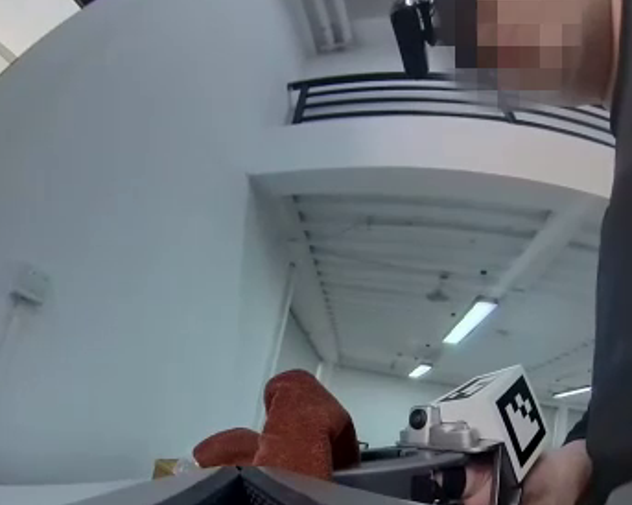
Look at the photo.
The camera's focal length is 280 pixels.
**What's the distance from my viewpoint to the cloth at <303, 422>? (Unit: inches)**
about 5.5in

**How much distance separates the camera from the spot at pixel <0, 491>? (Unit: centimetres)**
about 18.2cm

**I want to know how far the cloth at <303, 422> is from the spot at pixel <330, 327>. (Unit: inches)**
about 164.1in

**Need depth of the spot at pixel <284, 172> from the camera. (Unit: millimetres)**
about 1647mm

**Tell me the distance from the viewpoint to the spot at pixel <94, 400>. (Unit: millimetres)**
about 581mm

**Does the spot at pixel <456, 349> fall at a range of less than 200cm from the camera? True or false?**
false

